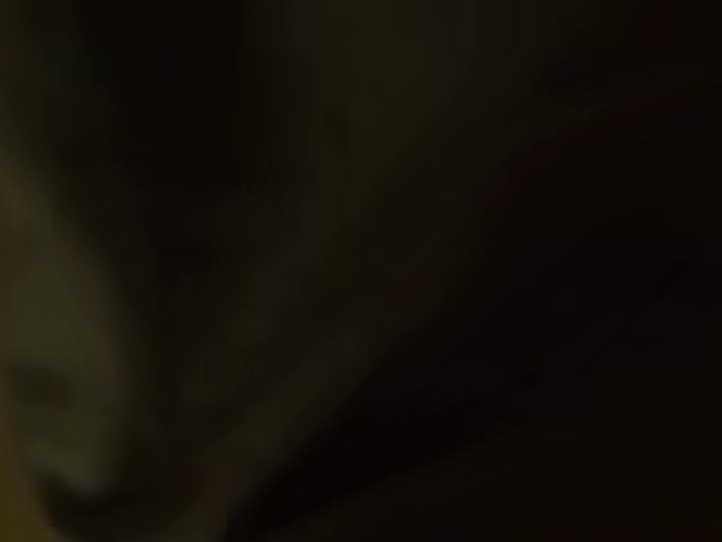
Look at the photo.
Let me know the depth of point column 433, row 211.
0.090 m
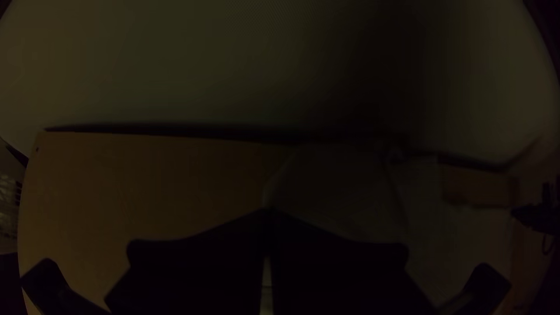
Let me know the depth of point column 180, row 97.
0.145 m
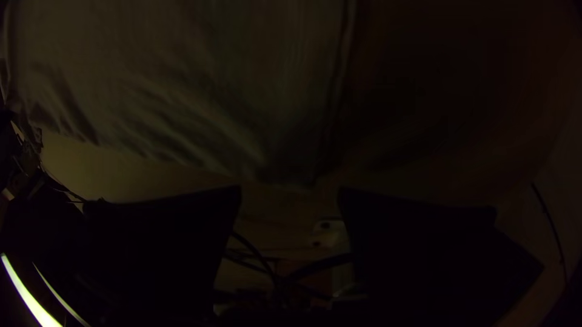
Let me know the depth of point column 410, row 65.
0.078 m
